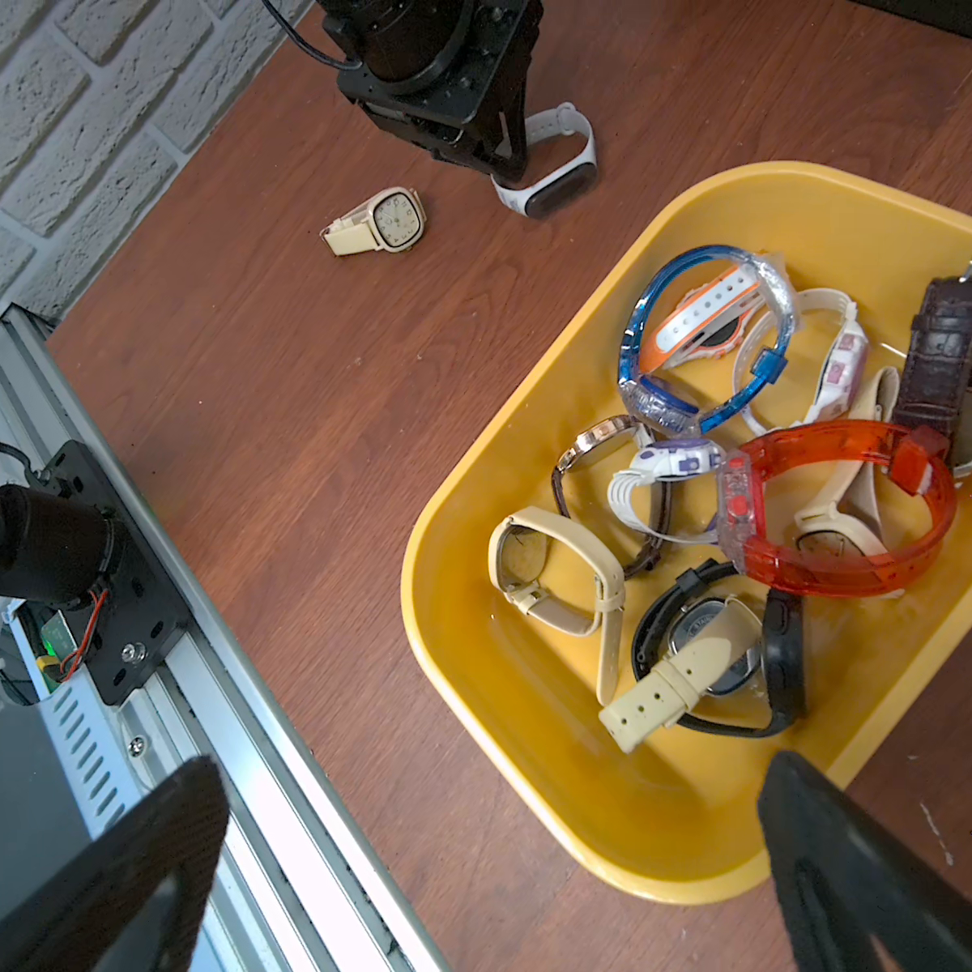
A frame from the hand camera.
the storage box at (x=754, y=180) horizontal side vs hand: Right
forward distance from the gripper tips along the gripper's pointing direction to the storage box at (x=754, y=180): 188 mm
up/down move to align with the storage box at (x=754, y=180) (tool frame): 91 mm up
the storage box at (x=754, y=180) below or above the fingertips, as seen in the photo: Above
